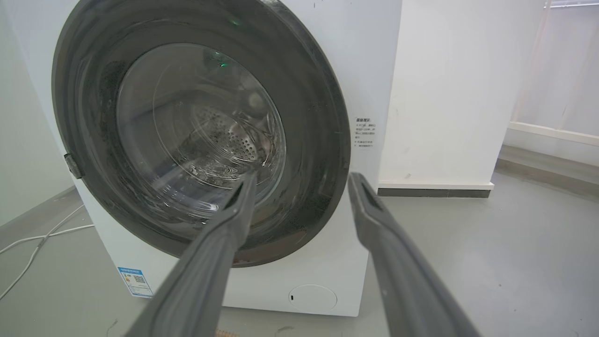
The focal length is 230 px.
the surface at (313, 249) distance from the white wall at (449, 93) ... 0.785 metres
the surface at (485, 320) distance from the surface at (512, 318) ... 0.074 metres
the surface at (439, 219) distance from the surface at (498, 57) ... 0.624 metres
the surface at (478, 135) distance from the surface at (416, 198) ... 0.361 metres
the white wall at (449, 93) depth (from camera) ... 0.849 metres
